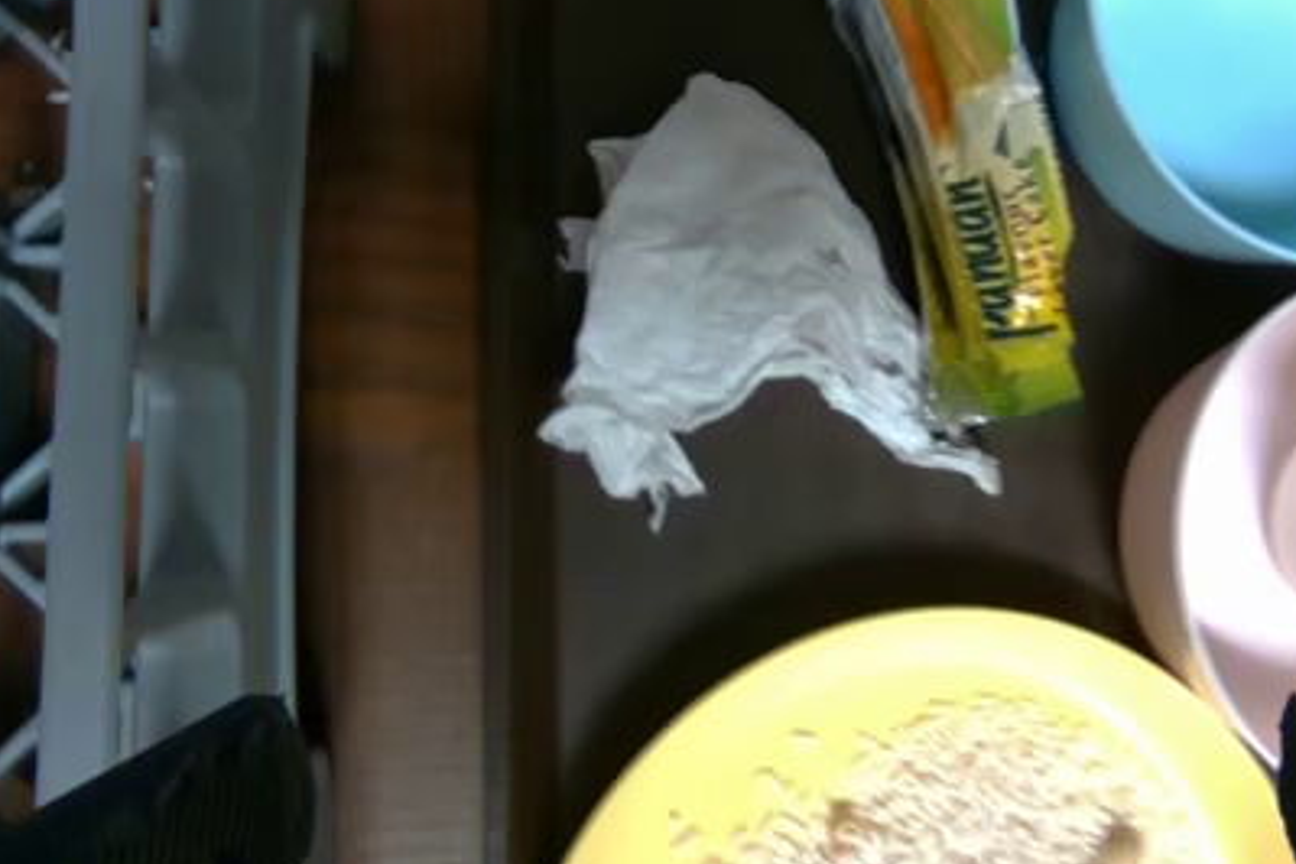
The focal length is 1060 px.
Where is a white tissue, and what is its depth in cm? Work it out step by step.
Pixel: (742, 297)
Endpoints: (548, 441), (881, 265)
Size in pixels = √((881 − 548)² + (441 − 265)²) = 377 px
Physical size ≈ 8.3 cm
Depth = focal length × physical size ÷ size in pixels = 1060 × 8.3 ÷ 377 = 23.3 cm
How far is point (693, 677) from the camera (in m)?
0.24
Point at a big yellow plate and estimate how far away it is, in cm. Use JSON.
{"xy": [849, 683], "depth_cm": 24.2}
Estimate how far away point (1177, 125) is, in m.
0.28
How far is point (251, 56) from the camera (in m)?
0.18
